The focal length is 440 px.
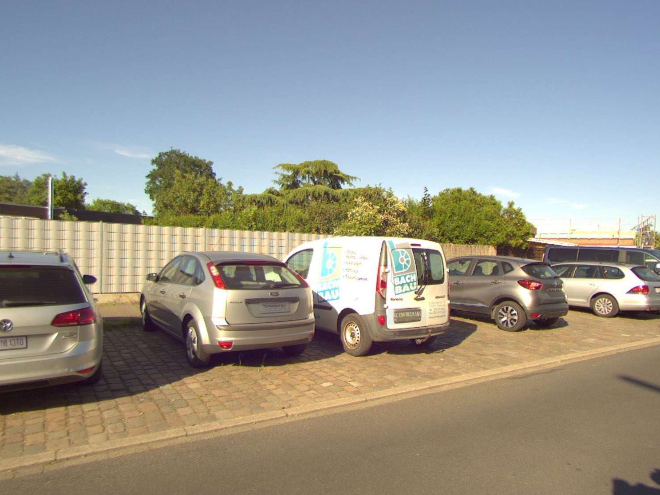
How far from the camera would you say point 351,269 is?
22.2 feet

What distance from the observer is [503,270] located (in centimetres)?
981

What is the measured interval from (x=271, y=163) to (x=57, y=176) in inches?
1791

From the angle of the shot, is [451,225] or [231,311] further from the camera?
[451,225]

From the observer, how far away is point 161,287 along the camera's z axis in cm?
679

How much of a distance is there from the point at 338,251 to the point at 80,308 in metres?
3.93

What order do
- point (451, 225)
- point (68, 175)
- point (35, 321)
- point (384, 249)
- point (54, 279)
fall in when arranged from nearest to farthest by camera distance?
point (35, 321) < point (54, 279) < point (384, 249) < point (451, 225) < point (68, 175)

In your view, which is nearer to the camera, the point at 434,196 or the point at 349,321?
the point at 349,321

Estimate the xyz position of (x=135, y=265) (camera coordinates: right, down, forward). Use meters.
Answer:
(-4.82, 0.42, 10.61)

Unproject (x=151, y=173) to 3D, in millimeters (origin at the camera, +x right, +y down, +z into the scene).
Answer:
(-30062, -12014, 72492)

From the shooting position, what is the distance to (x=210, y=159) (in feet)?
252

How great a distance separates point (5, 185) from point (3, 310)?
220 ft

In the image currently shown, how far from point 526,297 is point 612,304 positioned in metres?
4.77

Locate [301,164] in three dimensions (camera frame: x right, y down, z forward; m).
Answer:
(-1.44, -3.94, 21.71)

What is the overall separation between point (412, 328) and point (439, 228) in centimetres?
1271

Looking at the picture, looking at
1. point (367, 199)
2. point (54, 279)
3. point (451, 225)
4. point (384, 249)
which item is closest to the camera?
point (54, 279)

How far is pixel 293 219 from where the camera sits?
16.8 m

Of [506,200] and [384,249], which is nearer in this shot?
[384,249]

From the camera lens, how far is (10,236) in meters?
9.18

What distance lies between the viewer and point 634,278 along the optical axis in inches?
460

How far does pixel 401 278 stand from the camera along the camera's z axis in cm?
658

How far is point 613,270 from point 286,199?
43.8 feet

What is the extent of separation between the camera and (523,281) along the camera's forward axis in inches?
373
